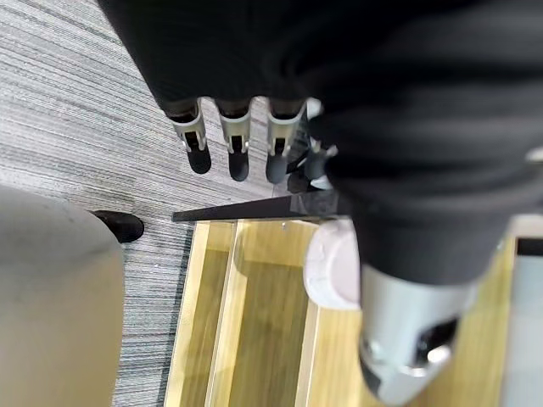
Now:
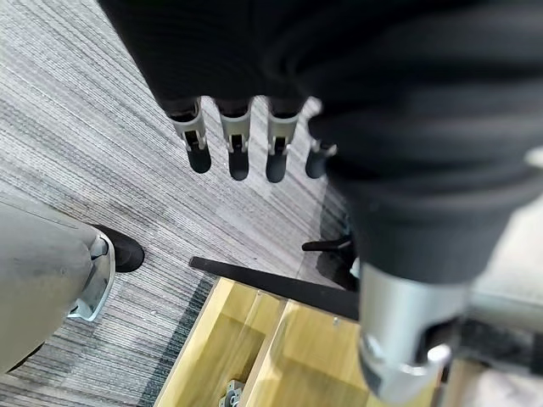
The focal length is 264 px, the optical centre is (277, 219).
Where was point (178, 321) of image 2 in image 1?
[179, 266]
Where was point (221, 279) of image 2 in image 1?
[197, 223]
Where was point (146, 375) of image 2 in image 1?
[168, 310]
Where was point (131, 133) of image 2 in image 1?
[76, 121]
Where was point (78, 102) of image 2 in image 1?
[19, 108]
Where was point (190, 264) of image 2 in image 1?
[172, 219]
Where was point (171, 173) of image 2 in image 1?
[127, 147]
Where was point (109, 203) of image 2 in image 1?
[84, 191]
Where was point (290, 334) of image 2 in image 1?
[246, 245]
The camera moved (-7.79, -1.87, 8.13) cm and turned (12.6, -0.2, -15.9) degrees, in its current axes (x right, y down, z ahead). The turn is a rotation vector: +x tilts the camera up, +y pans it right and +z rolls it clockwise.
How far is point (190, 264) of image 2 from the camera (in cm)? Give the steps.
Match in image 1: (172, 219)
Lens distortion: small
Corrected for the turn = (172, 219) rotated by (-12.6, 0.2, 15.9) degrees = (168, 248)
Parallax in x = 168 - 190 = -22 px
Pixels from centre = 168 - 277 = -109 px
Depth = (focal length * move right - pixels from centre * move ahead) / parallax = (264 * (-7.79) - (-109) * 8.13) / (-22) = (-2056.56 - (-886.17)) / (-22) = -1170.39 / (-22) = 53.2 cm
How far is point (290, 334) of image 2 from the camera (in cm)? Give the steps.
Match in image 1: (246, 245)
Lens distortion: small
Corrected for the turn = (246, 245) rotated by (-12.6, 0.2, 15.9) degrees = (231, 295)
Parallax in x = 231 - 290 = -59 px
Pixels from centre = 231 - 277 = -46 px
Depth = (focal length * move right - pixels from centre * move ahead) / parallax = (264 * (-7.79) - (-46) * 8.13) / (-59) = (-2056.56 - (-373.98)) / (-59) = -1682.58 / (-59) = 28.5 cm
